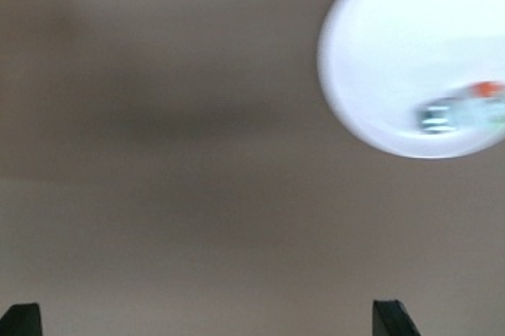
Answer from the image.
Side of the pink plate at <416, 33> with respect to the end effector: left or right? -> Right.
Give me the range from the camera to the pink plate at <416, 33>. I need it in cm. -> 49.0 cm.
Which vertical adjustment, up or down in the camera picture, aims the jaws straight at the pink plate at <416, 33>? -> Up.
